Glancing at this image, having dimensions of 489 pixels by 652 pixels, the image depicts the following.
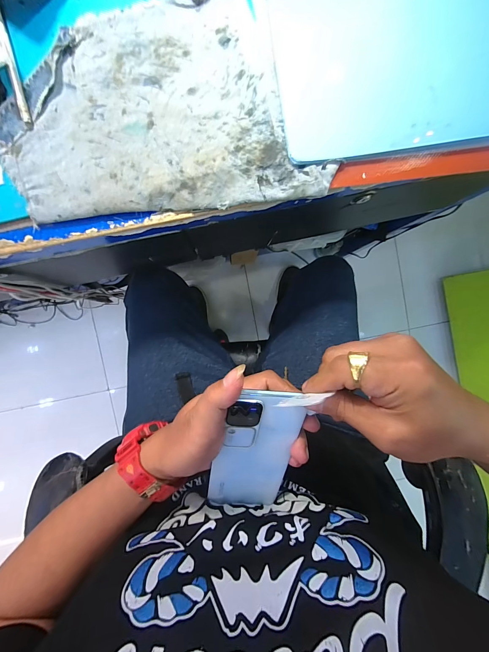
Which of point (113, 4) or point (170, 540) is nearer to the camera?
point (170, 540)

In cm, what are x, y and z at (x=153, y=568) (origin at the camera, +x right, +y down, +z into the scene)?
(-7.3, 19.4, 22.4)

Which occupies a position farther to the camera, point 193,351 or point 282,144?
point 193,351

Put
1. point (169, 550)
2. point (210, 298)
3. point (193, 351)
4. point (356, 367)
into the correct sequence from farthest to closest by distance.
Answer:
point (210, 298) > point (193, 351) > point (169, 550) > point (356, 367)

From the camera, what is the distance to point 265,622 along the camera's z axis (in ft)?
0.65

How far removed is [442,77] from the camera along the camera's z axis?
0.29m

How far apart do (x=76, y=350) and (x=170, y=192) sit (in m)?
1.61

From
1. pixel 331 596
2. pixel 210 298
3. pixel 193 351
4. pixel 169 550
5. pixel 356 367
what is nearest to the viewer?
pixel 356 367

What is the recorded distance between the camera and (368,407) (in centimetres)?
20.0

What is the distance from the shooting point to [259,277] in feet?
3.56

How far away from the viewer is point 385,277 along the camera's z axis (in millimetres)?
1094

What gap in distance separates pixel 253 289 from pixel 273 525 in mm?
897

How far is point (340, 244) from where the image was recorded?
36.77 inches

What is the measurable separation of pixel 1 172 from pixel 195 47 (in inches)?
9.00

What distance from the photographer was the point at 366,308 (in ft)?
3.67

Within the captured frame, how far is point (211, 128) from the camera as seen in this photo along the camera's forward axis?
0.933 feet

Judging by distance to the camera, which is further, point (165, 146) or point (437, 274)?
point (437, 274)

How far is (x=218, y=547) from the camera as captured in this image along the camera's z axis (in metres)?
0.24

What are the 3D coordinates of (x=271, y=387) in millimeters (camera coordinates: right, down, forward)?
(23, 54, 245)

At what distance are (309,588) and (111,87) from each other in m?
0.48

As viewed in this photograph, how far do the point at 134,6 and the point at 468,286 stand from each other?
113.9 cm

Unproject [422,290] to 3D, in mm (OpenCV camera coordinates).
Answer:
(710, -141, 1118)

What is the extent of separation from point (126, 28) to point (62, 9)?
0.06m
